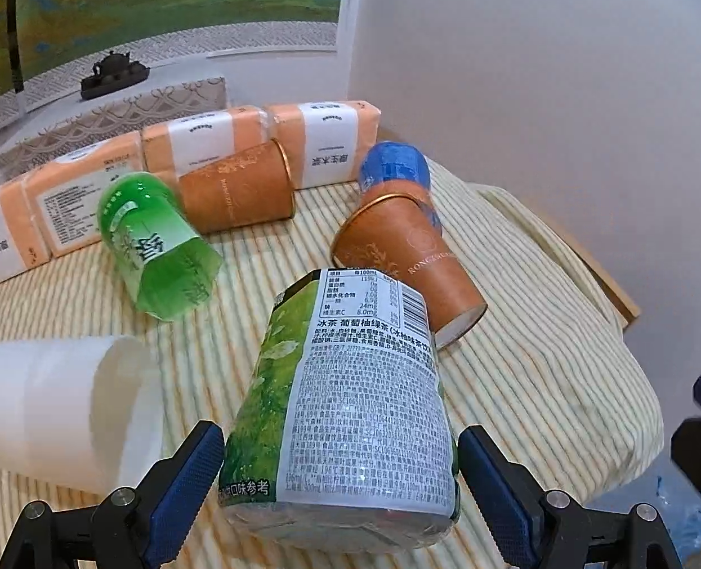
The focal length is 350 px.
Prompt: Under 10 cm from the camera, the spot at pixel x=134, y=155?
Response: No

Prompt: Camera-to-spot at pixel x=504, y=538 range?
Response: Around 6.6 cm.

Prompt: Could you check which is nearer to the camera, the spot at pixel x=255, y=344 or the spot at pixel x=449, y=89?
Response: The spot at pixel x=255, y=344 is in front.

